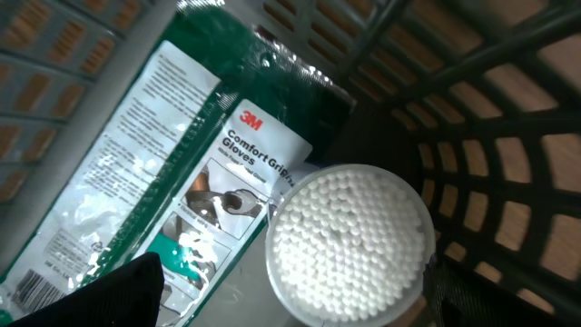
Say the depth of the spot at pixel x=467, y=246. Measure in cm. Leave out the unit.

15.1

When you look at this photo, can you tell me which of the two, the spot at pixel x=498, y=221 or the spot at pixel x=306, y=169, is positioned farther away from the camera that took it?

spot at pixel x=306, y=169

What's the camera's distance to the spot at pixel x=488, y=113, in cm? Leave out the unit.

11.9

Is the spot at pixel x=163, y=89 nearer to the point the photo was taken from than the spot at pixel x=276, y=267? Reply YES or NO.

NO

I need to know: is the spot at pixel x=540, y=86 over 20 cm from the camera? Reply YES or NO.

NO

